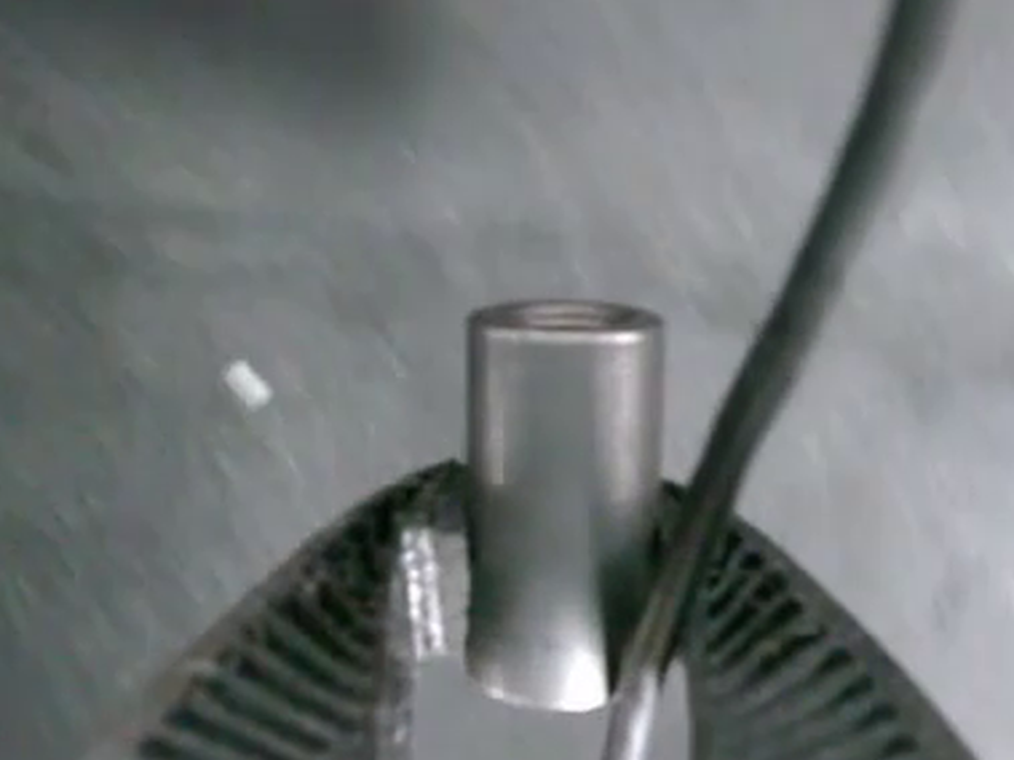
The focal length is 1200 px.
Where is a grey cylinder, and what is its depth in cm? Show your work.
Pixel: (568, 375)
Edges: (469, 504), (656, 507)
Size in pixels = √((656 − 469)² + (507 − 504)²) = 187 px
Physical size ≈ 1.8 cm
Depth = focal length × physical size / size in pixels = 1200 × 1.8 / 187 = 11.6 cm
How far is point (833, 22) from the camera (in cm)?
15.5
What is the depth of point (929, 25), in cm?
15.8
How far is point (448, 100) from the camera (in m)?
0.161
